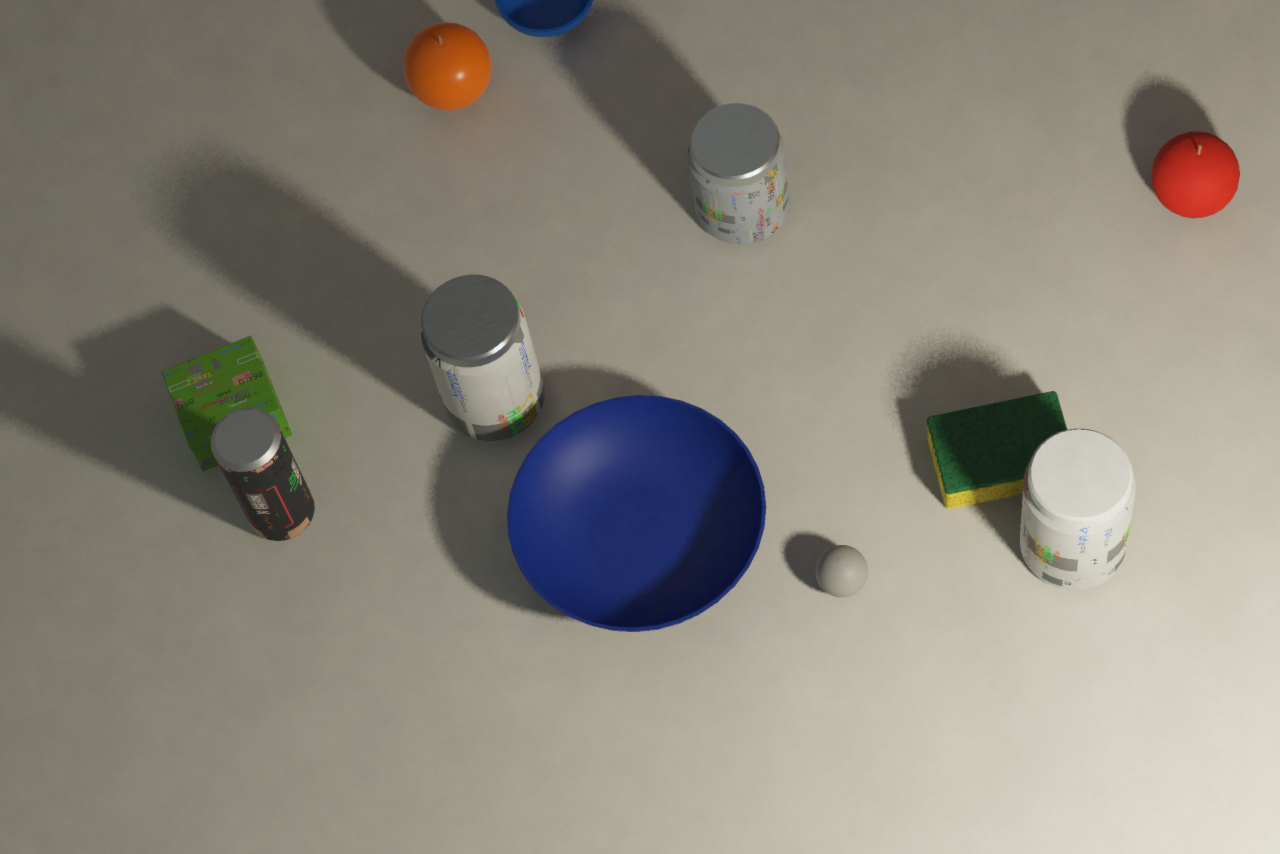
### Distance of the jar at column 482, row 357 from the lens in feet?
6.7ft.

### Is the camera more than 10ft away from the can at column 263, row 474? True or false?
False.

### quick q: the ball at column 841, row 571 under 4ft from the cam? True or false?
False.

